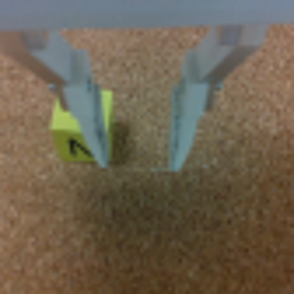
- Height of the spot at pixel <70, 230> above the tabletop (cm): 0.0
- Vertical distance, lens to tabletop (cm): 21.5
